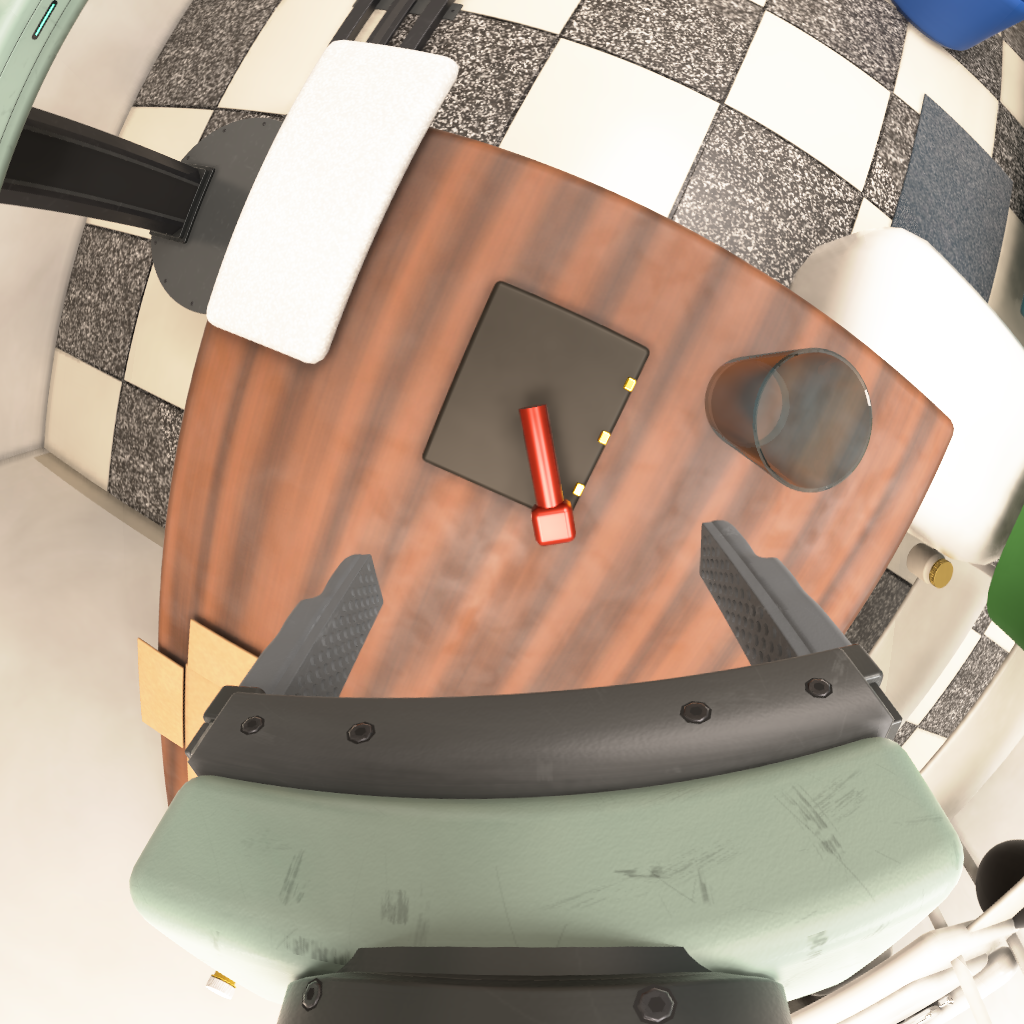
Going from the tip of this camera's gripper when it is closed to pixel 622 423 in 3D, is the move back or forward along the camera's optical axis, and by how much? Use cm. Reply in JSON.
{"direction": "forward", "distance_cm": 12.9}

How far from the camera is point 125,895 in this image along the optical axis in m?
0.39

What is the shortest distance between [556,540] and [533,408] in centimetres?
7.6

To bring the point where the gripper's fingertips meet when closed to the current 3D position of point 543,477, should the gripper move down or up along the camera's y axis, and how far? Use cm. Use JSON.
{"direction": "up", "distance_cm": 3.7}

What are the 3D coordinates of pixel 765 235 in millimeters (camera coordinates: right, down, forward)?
(554, -605, 867)

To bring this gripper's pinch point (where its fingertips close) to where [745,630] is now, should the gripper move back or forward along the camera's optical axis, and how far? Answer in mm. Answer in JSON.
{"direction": "back", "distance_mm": 44}

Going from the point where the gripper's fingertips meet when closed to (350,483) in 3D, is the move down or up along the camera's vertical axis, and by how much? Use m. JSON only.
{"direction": "up", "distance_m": 0.037}

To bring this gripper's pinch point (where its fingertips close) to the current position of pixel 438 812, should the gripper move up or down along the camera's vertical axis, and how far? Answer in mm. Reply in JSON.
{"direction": "down", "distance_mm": 20}

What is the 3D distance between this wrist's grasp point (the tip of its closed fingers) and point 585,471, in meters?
0.14

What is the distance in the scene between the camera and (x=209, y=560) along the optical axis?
0.34 m

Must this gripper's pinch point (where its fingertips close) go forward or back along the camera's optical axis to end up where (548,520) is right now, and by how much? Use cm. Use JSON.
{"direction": "forward", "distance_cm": 11.5}

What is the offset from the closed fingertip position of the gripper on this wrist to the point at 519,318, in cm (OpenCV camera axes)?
(-0.4, -12.9, 10.7)

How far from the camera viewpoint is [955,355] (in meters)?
0.46

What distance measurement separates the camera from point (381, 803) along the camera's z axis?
0.182 feet

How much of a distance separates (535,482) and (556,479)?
12 millimetres

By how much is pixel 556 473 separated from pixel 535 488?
0.048ft

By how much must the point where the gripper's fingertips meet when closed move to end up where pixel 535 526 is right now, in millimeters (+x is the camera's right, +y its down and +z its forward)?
(5, -9, 118)

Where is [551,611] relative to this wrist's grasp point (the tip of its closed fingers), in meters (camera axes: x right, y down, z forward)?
(0.019, 0.050, 0.170)

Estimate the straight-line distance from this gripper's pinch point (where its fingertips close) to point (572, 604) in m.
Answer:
0.18

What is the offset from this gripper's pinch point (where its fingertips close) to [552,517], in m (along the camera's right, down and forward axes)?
(0.014, -0.015, 0.114)
